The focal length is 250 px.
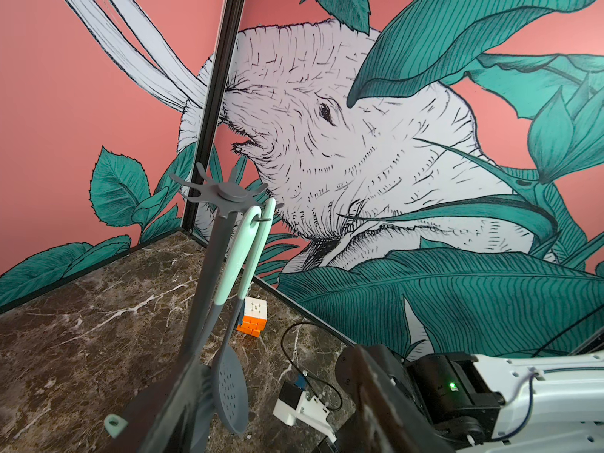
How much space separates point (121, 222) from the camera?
0.615 metres

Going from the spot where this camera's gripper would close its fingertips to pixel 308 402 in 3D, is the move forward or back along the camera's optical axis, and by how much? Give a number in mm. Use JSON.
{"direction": "forward", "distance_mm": 278}

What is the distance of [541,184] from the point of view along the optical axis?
0.547 m

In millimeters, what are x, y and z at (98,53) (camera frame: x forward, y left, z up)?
(413, 369, 294)

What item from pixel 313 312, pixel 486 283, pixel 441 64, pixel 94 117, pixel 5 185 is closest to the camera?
pixel 5 185

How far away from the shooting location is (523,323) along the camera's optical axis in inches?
25.08

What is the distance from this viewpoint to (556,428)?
29.7 cm

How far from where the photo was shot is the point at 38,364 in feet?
1.225

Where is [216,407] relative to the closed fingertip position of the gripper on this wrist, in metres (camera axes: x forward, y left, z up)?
(0.234, 0.103, -0.176)

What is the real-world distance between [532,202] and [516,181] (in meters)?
0.050

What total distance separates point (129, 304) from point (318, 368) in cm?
45.1

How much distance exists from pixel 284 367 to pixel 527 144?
64.3 centimetres

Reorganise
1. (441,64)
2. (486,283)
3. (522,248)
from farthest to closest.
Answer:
(486,283), (522,248), (441,64)

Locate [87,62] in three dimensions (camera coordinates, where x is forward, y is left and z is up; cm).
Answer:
(40.1, 38.1, 27.2)

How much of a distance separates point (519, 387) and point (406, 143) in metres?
0.445

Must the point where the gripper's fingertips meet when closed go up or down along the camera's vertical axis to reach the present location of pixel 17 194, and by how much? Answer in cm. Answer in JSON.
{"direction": "up", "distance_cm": 10.0}

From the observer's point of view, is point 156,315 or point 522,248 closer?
point 156,315

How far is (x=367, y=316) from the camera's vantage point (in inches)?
29.80

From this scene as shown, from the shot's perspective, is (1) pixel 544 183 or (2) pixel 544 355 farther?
(2) pixel 544 355

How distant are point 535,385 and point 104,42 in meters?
0.760

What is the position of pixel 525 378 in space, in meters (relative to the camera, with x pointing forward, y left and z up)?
(0.299, -0.231, -0.148)

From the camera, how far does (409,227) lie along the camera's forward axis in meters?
0.649

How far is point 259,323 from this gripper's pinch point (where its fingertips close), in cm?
52.1

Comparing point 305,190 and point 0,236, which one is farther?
point 305,190

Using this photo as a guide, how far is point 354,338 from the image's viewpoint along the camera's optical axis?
792mm

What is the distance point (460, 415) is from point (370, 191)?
45.8cm

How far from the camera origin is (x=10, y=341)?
0.379 meters
